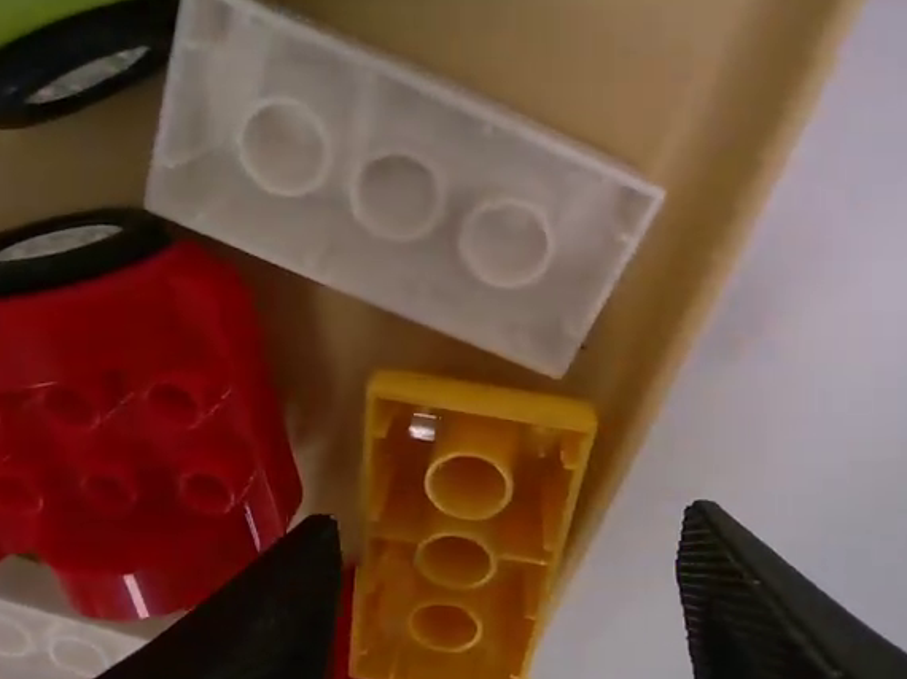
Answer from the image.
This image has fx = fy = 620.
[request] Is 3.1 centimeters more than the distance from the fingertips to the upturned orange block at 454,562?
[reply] Yes.
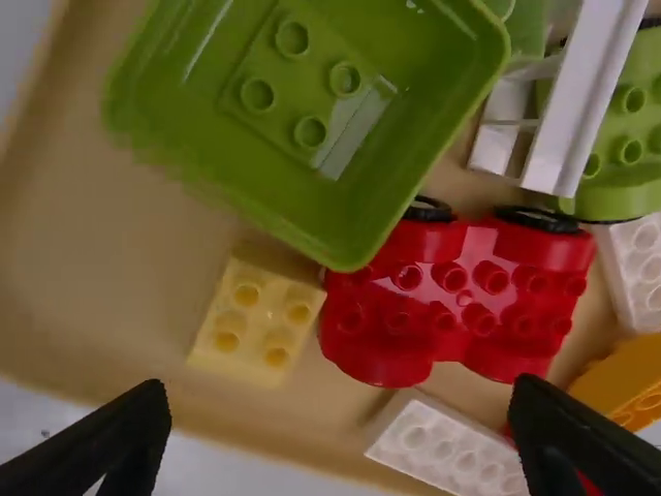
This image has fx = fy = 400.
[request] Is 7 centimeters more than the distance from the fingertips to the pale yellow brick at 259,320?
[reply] Yes.
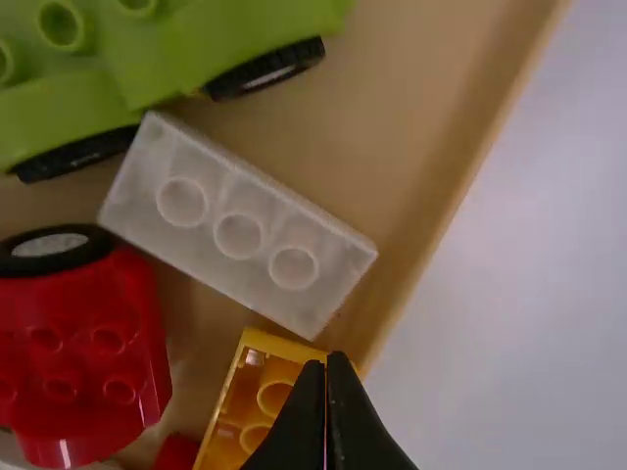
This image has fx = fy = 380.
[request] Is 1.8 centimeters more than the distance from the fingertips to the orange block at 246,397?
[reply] No.
